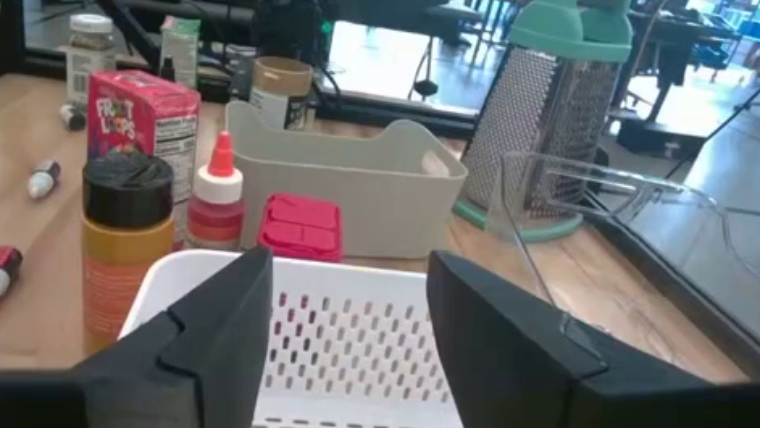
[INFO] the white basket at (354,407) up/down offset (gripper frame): down by 6.5 inches
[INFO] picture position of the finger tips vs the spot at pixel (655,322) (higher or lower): higher
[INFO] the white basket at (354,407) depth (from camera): 11.4 inches
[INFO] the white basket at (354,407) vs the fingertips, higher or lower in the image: lower
